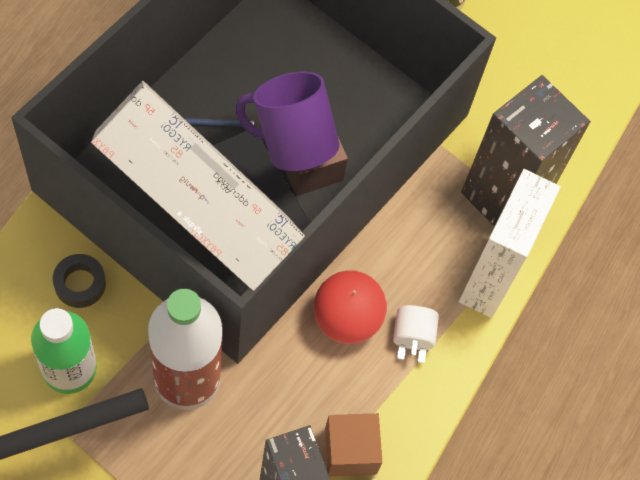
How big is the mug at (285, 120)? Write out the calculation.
Actual size ≈ 10.4 cm
Endpoints: (275, 77), (298, 170)
Apparent size = √((298 - 275)² + (170 - 77)²) = 96 px
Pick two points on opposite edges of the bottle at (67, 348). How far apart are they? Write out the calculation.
Actual size ≈ 5.4 cm
Endpoints: (37, 359), (91, 341)
Apparent size = √((91 - 37)² + (359 - 341)²) = 57 px
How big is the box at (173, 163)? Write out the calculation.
Actual size ≈ 20.7 cm
Endpoints: (116, 110), (279, 263)
Apparent size = √((279 - 116)² + (263 - 110)²) = 224 px
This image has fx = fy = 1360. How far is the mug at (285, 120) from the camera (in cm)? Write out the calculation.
Distance = focal length · actual size / apparent size = 1360 · 10.4 / 96 = 147.3 cm
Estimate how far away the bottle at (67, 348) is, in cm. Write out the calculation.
Distance = focal length · actual size / apparent size = 1360 · 5.4 / 57 = 128.8 cm
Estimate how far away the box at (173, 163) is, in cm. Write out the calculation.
Distance = focal length · actual size / apparent size = 1360 · 20.7 / 224 = 125.7 cm
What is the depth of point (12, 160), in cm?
222.2
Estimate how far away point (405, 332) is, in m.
1.416
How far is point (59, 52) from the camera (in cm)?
230.7
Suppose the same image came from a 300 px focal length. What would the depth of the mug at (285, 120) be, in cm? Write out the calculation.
Distance = focal length · actual size / apparent size = 300 · 10.4 / 96 = 32.5 cm
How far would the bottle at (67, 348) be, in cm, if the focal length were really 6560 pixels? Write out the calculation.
Distance = focal length · actual size / apparent size = 6560 · 5.4 / 57 = 621.5 cm
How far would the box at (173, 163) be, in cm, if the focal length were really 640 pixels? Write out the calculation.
Distance = focal length · actual size / apparent size = 640 · 20.7 / 224 = 59.1 cm
